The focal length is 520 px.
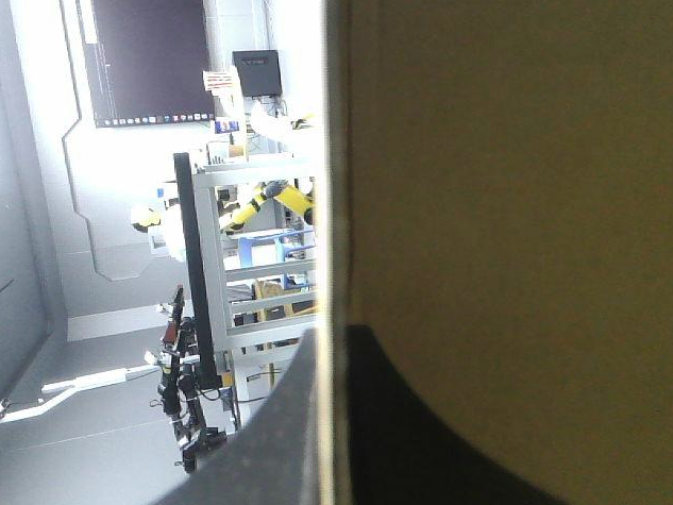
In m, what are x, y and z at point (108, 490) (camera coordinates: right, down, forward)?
(-1.174, 1.228, 2.796)

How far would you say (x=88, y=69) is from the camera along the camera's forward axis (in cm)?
370.7

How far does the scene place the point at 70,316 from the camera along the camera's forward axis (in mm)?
4201

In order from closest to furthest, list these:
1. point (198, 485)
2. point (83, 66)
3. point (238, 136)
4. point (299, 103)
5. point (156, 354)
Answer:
point (198, 485)
point (156, 354)
point (238, 136)
point (299, 103)
point (83, 66)

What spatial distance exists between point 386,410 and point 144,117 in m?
4.165

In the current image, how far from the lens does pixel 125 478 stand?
9.375ft

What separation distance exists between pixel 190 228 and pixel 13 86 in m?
3.111

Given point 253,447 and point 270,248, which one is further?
point 270,248

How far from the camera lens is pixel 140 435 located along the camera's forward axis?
3139 mm

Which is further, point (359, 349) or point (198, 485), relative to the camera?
point (359, 349)

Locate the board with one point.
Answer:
(506,211)

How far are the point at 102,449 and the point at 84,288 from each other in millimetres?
1531

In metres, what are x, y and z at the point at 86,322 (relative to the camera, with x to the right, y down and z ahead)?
(-1.970, 0.551, 4.196)

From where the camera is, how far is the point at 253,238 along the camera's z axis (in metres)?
3.292

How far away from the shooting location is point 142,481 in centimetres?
282.9

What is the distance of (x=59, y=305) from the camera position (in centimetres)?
414.4

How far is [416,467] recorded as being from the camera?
67 mm

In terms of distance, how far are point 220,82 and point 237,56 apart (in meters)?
1.079
